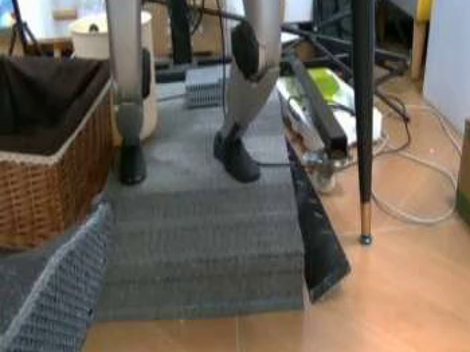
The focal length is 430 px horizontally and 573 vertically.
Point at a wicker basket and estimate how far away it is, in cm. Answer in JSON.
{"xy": [16, 144], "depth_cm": 90.6}
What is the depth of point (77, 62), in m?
1.255
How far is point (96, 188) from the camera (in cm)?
118.4
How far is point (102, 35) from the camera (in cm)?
134.6
